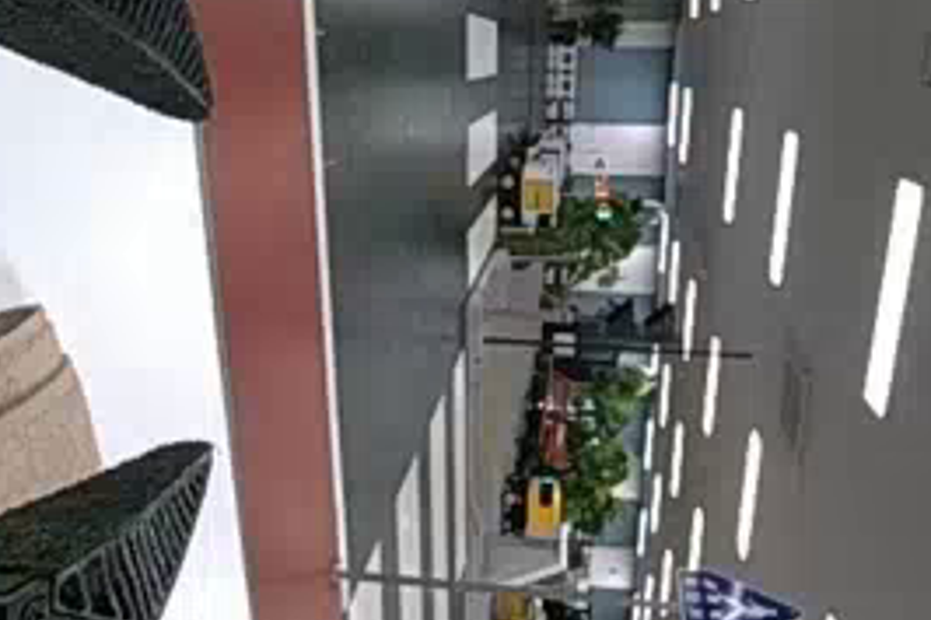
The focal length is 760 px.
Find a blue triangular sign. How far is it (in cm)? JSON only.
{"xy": [736, 618], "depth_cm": 309.6}
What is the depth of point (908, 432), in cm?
376.5
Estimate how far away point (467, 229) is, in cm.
678.8
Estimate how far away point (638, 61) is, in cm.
1075.6
